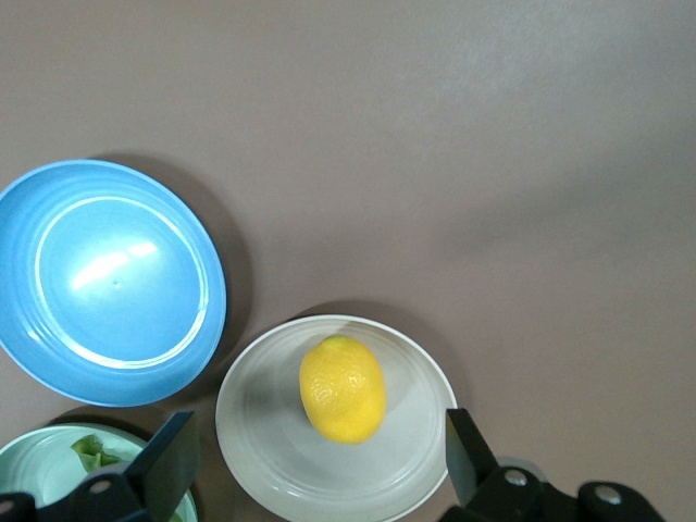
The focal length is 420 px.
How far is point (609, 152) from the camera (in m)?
0.306
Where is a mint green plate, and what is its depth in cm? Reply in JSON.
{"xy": [33, 462], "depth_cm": 37.3}
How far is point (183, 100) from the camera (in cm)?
31.4
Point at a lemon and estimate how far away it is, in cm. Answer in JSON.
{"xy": [343, 388], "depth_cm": 30.5}
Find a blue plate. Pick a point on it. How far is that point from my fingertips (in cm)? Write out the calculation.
Where the fingertips would meet: pixel (322, 415), depth ≈ 16.4 cm
Blue plate: pixel (110, 283), depth ≈ 34.5 cm
Forward = object depth − fingertip depth = 34.5 − 16.4 = 18.1 cm
Right of the fingertips ≈ -18.8 cm
Down from the fingertips ≈ -4.3 cm
Total distance = √(forward² + right² + down²) = √(18.1² + (-18.8)² + (-4.3)²) = 26.4 cm
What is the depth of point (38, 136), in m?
0.327
